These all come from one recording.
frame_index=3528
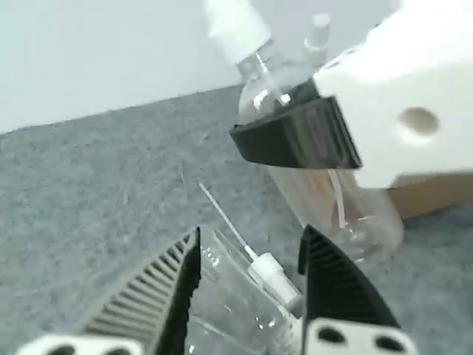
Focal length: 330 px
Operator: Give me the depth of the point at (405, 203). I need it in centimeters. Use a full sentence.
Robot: The point at (405, 203) appears at a camera distance of 28.6 cm.
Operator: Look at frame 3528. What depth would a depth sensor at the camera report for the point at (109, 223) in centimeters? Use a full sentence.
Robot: The point at (109, 223) has a depth from the camera of 32.0 cm.
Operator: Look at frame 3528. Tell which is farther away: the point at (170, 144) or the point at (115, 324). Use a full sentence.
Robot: When the point at (170, 144) and the point at (115, 324) are compared by camera distance, the farther is the point at (170, 144).
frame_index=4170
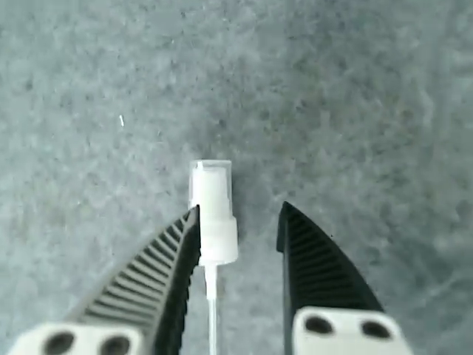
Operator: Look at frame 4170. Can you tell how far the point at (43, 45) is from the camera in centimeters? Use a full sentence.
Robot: Relative to the camera, the point at (43, 45) sits at a depth of 16.2 cm.
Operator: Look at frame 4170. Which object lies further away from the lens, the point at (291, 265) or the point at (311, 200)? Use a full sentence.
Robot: Given the point at (291, 265) and the point at (311, 200), the farther one from the lens is the point at (311, 200).
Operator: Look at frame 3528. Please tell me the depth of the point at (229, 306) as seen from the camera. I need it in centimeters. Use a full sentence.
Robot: The distance between the lens and the point at (229, 306) is 25.5 cm.
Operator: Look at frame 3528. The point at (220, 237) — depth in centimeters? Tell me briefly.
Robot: The depth of the point at (220, 237) is 30.2 cm.
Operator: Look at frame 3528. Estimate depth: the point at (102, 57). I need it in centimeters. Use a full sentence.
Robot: From the lens, the point at (102, 57) is about 43.0 cm away.
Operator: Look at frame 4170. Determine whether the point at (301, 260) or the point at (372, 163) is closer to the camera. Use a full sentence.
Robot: In the comparison between the point at (301, 260) and the point at (372, 163), the closer to the camera is the point at (301, 260).
